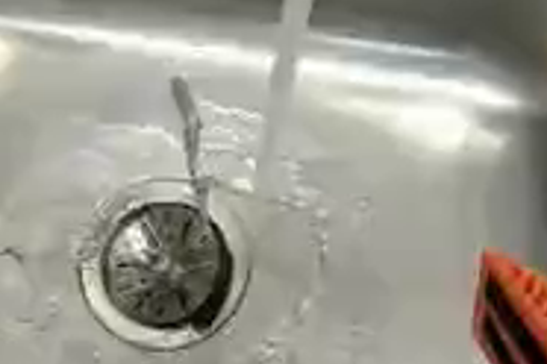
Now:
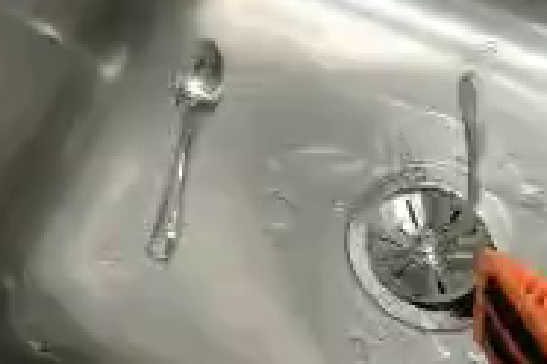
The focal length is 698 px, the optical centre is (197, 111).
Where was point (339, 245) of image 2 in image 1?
[76, 286]
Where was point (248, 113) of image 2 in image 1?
out of view
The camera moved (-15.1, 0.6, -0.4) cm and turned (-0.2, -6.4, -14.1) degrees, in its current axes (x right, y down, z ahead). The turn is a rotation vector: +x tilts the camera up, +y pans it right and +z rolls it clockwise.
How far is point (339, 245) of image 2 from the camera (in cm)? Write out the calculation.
Same point in image 1: (76, 286)
Lens distortion: small
Without the rotation = (76, 286) rotated by (0.2, 6.4, 14.1) degrees = (117, 256)
Shift in x = 117 − 339 = -222 px
Pixels from centre = 117 − 197 = -80 px
Depth = (focal length × move right − pixels from centre × move ahead) / shift = (698 × (-15.1) − (-80) × (-0.4)) / (-222) = (-10539.8 − 32) / (-222) = -10571.8 / (-222) = 47.6 cm
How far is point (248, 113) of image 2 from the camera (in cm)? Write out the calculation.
Same point in image 1: out of view, so can't triangulate
Depth ≈ 49.6 cm
